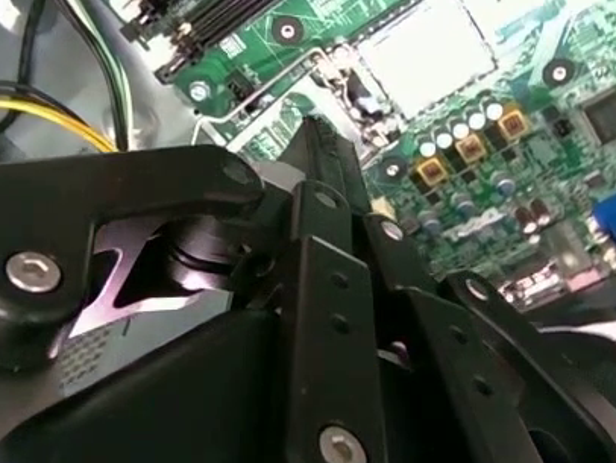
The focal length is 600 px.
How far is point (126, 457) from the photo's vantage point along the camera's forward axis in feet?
0.203

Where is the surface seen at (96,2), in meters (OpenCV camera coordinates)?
(-0.080, -0.087, 0.218)

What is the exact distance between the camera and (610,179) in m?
0.263

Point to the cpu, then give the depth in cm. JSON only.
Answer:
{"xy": [428, 49], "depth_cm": 22.3}

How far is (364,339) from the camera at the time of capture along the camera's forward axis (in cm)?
8.6

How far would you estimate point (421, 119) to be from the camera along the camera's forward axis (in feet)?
0.800

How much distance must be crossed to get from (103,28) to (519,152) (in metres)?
0.176

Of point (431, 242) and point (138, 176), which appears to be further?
point (431, 242)

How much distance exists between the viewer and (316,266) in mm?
96

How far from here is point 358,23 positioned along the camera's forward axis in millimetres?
223

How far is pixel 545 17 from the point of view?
221 millimetres

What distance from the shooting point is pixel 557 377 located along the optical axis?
10.9cm

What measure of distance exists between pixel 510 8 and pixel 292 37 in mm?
80

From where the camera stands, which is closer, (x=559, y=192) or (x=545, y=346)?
(x=545, y=346)

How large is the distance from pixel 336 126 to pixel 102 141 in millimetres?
92

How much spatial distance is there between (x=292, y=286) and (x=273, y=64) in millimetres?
159

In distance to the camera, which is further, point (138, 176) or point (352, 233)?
point (352, 233)

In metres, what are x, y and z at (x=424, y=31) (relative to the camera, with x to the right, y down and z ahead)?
(0.043, -0.074, 0.219)
